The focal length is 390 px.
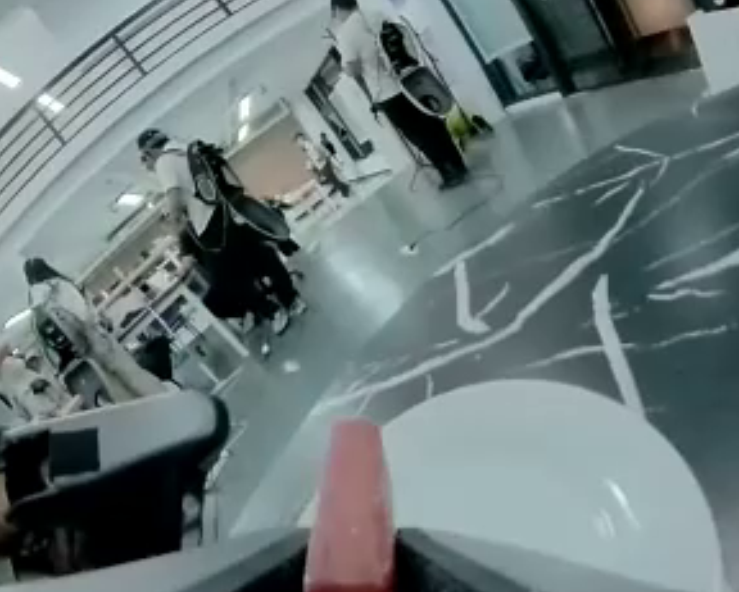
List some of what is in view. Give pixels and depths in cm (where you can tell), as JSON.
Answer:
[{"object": "plate", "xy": [560, 470], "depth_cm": 10.9}, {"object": "meat", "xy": [347, 562]}]

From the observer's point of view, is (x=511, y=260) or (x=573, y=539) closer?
(x=573, y=539)

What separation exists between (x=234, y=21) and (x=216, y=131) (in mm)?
1285

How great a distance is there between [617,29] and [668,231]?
3651 mm

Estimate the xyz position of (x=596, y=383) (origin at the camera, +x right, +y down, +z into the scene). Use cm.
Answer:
(8.8, 3.2, 13.7)

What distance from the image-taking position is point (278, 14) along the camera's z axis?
12.968 feet

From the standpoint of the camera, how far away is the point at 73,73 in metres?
3.588

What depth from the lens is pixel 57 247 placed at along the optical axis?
3.902m

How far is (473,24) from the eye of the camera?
3.768 metres

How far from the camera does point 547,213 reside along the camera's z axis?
0.898 ft

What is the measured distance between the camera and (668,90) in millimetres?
2248

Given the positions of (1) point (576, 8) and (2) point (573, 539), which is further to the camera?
(1) point (576, 8)

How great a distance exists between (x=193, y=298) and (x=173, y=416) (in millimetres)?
2743

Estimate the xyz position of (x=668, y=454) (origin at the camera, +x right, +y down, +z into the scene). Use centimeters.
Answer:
(8.6, 4.3, 9.0)

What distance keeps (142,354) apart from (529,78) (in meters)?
4.550

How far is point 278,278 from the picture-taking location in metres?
2.776

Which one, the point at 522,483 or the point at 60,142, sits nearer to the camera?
the point at 522,483

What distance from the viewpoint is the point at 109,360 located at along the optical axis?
2043mm
